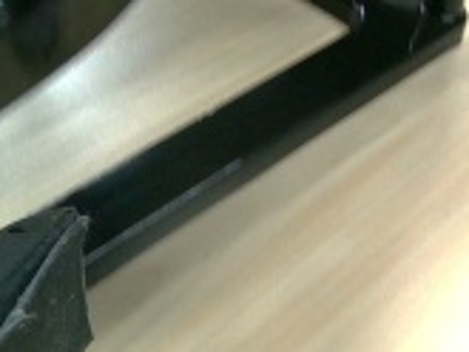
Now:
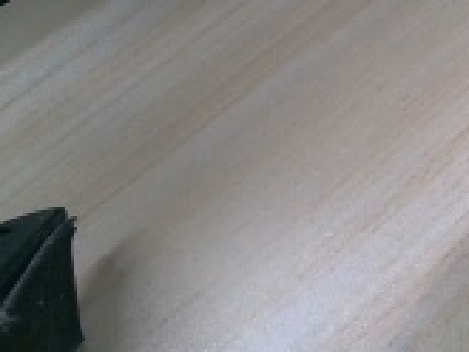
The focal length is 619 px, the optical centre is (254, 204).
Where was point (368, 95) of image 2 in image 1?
out of view
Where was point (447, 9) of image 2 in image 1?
[367, 348]
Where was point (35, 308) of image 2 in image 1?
on the gripper
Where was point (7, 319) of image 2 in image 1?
on the gripper
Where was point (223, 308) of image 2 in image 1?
out of view
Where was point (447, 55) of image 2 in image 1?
out of view
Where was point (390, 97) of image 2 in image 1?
out of view
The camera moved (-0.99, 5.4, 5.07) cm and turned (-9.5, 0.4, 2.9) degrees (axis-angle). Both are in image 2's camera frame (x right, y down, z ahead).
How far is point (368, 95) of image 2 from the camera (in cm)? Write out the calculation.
In image 1: out of view, so can't triangulate
Depth ≈ 12.7 cm
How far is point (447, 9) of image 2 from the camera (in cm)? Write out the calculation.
In image 1: (367, 348)
Lens distortion: small
Without the rotation = (367, 348) rotated by (9.5, -0.4, -2.9) degrees = (364, 237)
Disparity in y = 237 - 9 = 228 px
Pixels from centre = 237 - 204 = 33 px
Depth = (focal length * move down - pixels from centre * move ahead) / disparity = (619 * 5.4 - 33 * 5.07) / 228 = (3342.6 - 167.31) / 228 = 3175.29 / 228 = 13.9 cm
